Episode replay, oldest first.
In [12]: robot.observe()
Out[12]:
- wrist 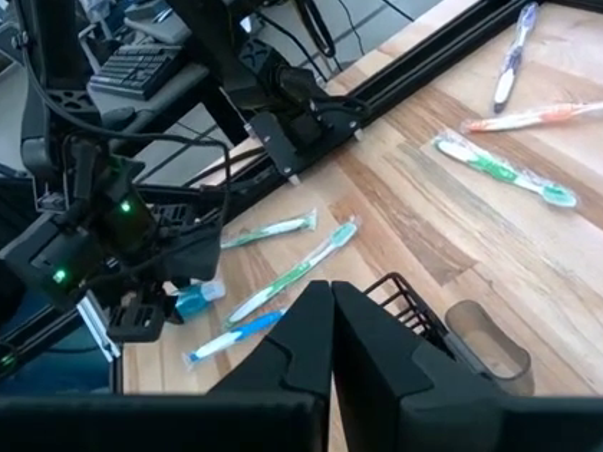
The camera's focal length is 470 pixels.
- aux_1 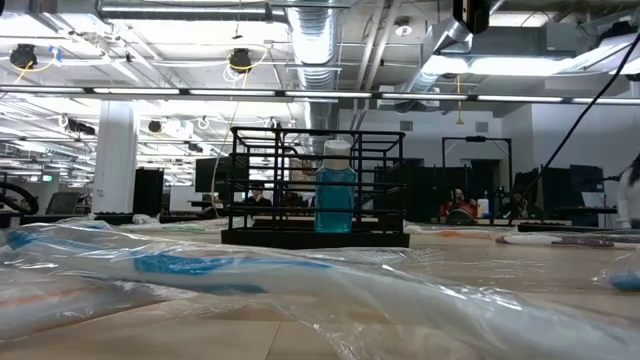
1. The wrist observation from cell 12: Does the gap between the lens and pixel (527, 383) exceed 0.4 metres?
No.
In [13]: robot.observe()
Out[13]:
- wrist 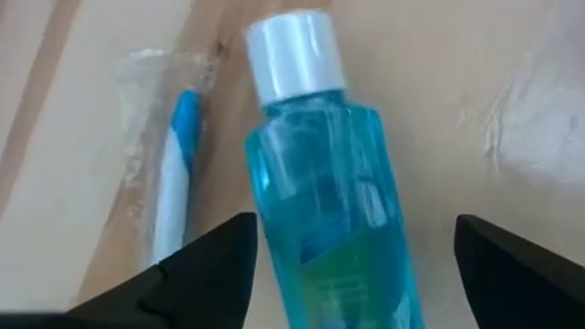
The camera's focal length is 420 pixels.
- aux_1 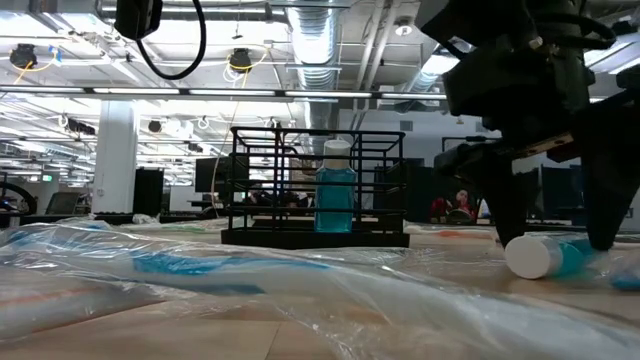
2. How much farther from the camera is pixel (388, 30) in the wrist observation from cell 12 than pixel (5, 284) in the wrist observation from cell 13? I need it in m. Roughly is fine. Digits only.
2.48
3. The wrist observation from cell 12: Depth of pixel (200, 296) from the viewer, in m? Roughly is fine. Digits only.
0.56
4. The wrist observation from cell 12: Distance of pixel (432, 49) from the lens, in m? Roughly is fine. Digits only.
0.67
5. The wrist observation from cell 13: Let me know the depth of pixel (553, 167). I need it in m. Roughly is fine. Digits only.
0.10
